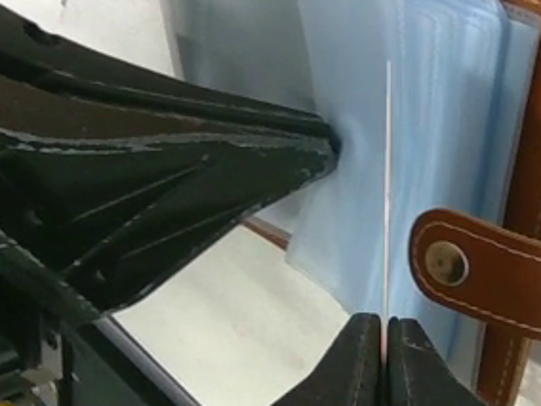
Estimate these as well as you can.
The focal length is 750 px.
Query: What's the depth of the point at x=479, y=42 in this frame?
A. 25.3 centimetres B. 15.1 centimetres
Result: B
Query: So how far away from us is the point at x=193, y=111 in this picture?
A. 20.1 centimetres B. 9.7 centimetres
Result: A
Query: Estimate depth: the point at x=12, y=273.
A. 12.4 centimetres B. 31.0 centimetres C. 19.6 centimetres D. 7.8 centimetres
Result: C
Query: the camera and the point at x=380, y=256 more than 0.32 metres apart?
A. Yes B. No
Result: B
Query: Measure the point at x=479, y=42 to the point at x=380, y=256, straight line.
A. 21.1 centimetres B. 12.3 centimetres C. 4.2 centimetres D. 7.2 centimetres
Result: D
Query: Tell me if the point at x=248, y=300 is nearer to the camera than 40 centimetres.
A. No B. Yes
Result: B
